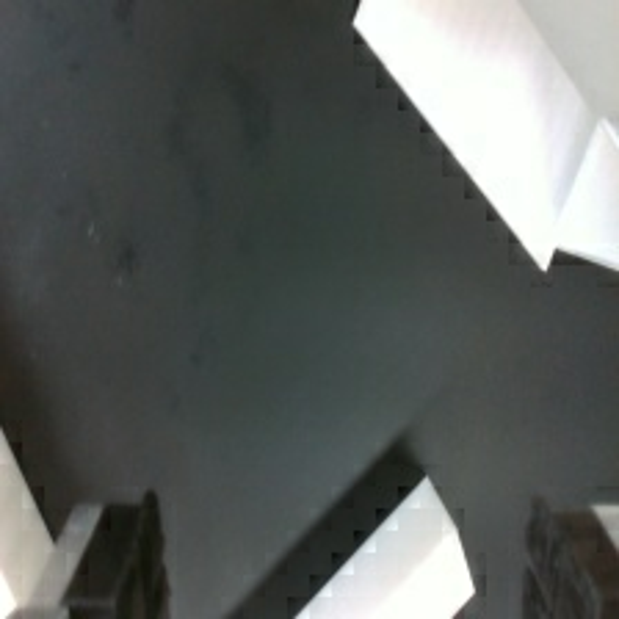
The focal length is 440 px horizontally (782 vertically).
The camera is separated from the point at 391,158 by 19 centimeters.
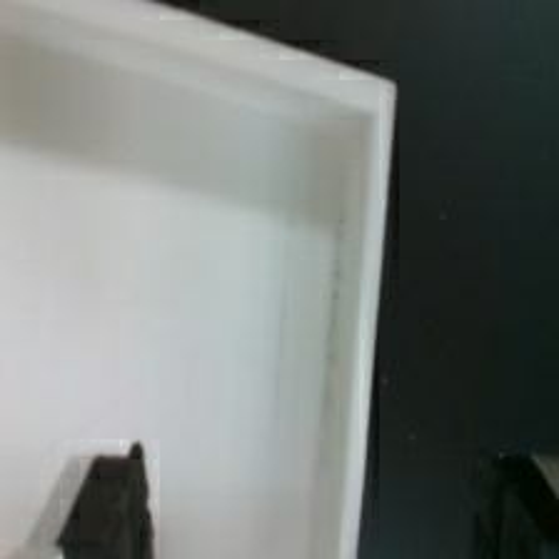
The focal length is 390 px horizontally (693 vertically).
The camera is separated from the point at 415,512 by 23 centimeters.
